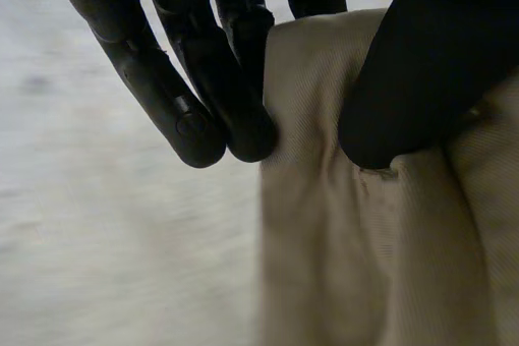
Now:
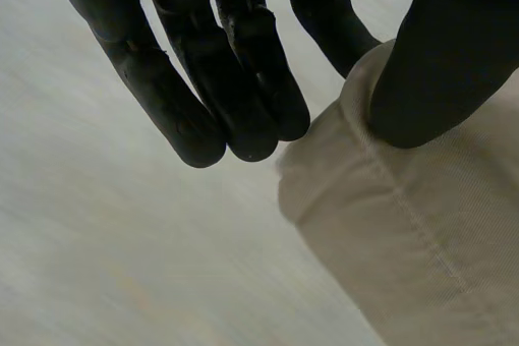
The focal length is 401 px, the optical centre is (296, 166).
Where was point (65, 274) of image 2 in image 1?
out of view
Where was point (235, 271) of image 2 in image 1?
out of view
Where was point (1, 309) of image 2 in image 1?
out of view
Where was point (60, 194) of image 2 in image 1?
out of view
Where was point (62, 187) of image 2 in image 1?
out of view
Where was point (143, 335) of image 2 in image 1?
out of view
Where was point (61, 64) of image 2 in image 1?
out of view
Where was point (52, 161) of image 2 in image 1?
out of view
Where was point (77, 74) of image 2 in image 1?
out of view
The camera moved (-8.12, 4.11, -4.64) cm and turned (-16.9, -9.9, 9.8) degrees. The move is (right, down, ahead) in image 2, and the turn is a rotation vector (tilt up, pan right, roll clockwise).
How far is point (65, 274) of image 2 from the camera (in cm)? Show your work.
In image 1: out of view, so can't triangulate
Depth by eye ≈ 59.2 cm
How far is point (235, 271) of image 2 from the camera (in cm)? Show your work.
In image 1: out of view, so can't triangulate
Depth by eye ≈ 59.0 cm
